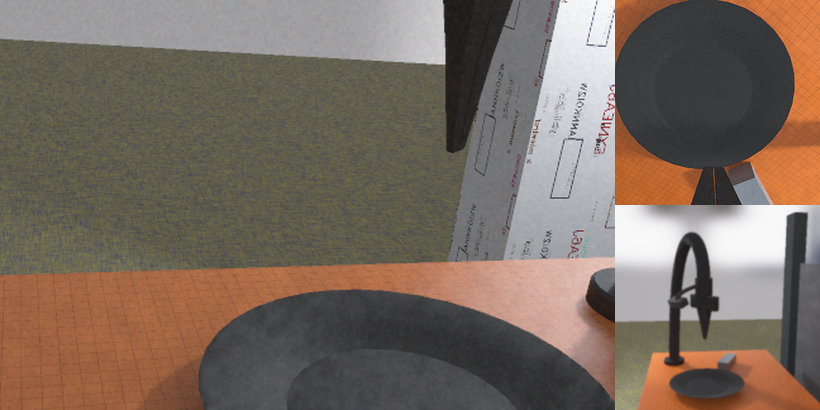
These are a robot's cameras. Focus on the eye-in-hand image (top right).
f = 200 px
How big is the gap between the gripper tips and the block? Answer in a sentence.
The straight-line distance between the gripper tips and the block is 0.217 metres.
Given the gripper's current pointing direction, how far ahead of the fingertips is the plate? Answer in a sentence.
Looking down the gripper's axis, the fingertips are behind the plate by 0.171 metres.
Based on the wrist camera, what up or down move of the end effector aligns it with the plate? Answer in a sentence.
For the arm to point straight at the plate, its up/down shift in the gripper's own frame is 0.018 metres up.
